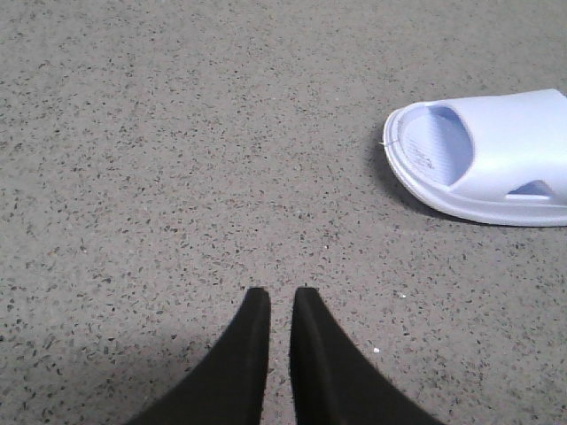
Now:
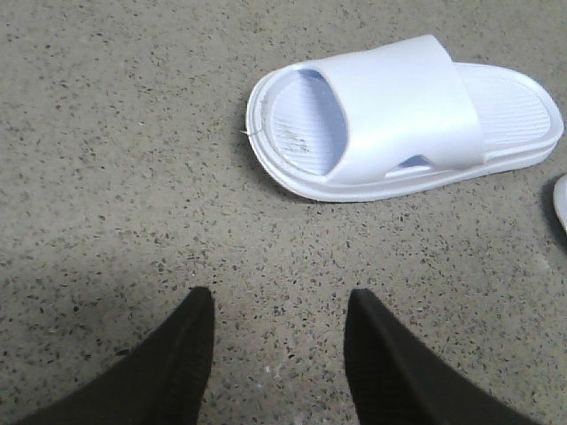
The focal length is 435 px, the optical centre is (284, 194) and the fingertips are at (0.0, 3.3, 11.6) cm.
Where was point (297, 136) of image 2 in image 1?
[424, 156]
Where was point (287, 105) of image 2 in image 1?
[417, 132]
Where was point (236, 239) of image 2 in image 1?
[364, 230]
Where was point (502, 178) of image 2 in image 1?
out of view
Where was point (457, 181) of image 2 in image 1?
out of view
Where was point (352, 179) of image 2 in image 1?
[473, 193]
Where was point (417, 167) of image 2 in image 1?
[537, 196]
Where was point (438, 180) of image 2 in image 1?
[557, 216]
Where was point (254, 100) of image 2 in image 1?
[392, 119]
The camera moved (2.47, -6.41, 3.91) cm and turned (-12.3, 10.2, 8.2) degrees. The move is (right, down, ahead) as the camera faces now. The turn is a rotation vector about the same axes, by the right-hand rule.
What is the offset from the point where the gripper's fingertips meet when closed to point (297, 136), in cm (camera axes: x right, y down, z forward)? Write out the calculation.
Same point in image 1: (424, 156)
Lens distortion: small
With the camera's turn undone = (424, 156) rotated by (12.3, -10.2, -8.2) degrees = (333, 48)
Disparity in y = 48 - 136 = -88 px
Pixels from centre = 48 - 194 = -146 px
Depth = (focal length · move down - pixels from centre · move ahead) / disparity = (435 · (-6.41) - (-146) · 3.91) / (-88) = (-2788.35 - (-570.86)) / (-88) = -2217.49 / (-88) = 25.2 cm
Right of the camera = (x - centre x) · depth / focal length = (297 - 284) · 25.2 / 435 = 0.8 cm
Down from the camera = (y - centre y) · depth / focal length = (136 - 194) · 25.2 / 435 = -3.4 cm
From the fingertips = (right, down, depth) - fingertips = (0.8, -3.4, 25.2) - (0.0, 3.3, 11.6) = (0.8, -6.7, 13.6) cm
Between the fingers? no
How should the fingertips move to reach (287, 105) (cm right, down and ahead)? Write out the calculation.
Same point in image 1: (417, 132)
Lens distortion: small
With the camera's turn undone = (417, 132) rotated by (12.3, -10.2, -8.2) degrees = (324, 23)
Disparity in y = 23 - 105 = -82 px
Pixels from centre = 23 - 194 = -171 px
Depth = (focal length · move down - pixels from centre · move ahead) / disparity = (435 · (-6.41) - (-171) · 3.91) / (-82) = (-2788.35 - (-668.61)) / (-82) = -2119.74 / (-82) = 25.9 cm
Right of the camera = (x - centre x) · depth / focal length = (287 - 284) · 25.9 / 435 = 0.2 cm
Down from the camera = (y - centre y) · depth / focal length = (105 - 194) · 25.9 / 435 = -5.3 cm
From the fingertips = (right, down, depth) - fingertips = (0.2, -5.3, 25.9) - (0.0, 3.3, 11.6) = (0.2, -8.6, 14.3) cm
Between the fingers? no
